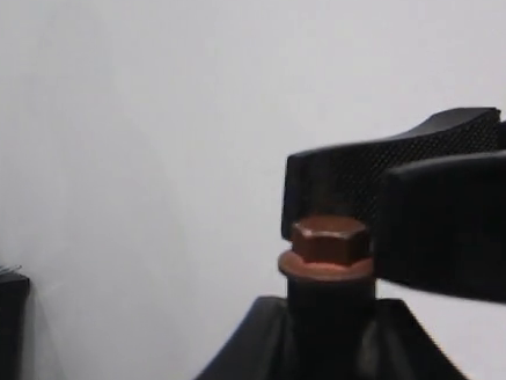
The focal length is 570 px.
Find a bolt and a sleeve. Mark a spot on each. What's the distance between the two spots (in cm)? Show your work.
Bolt: pixel (328, 243), depth ≈ 10.4 cm
Sleeve: pixel (328, 372), depth ≈ 10.2 cm
Gap in the image plane ≈ 2.3 cm
Depth gap = 10.4 - 10.2 = 0.2 cm
Total distance = √(gap in the image plane² + depth gap²) = √(2.3² + 0.2²) = 2.3 cm
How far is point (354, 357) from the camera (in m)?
0.103
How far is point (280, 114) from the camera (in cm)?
72.3
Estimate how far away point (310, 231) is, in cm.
10.6
